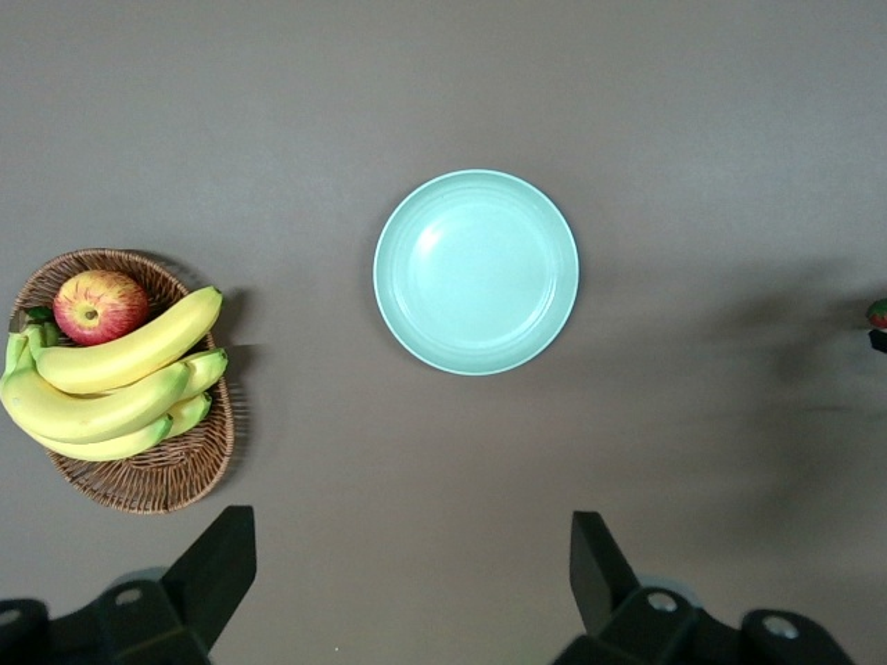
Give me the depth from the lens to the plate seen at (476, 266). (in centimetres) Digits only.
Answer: 53.6
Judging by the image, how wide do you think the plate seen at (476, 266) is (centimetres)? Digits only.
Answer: 19.9
